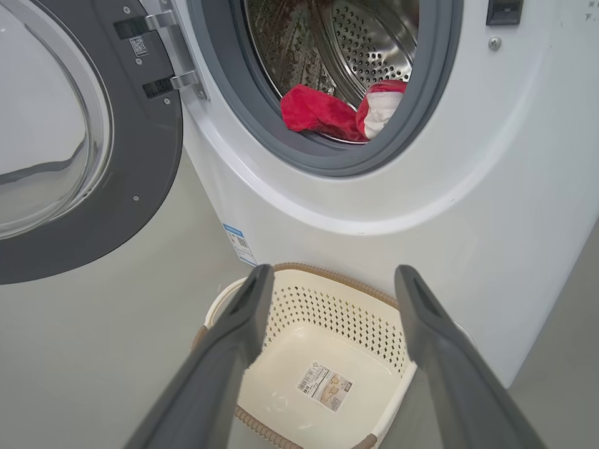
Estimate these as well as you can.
### What depth does the camera see the steel drum at (374, 43) at? Report lengths in inches. Roughly is fine.
roughly 23 inches

### Depth ordering question: pixel (151, 371) in front of pixel (455, 59) relative to the camera? Reply YES or NO.
NO

### Distance, the steel drum at (374, 43) to pixel (435, 213)? Report lengths in inches. Roughly is fine.
roughly 17 inches

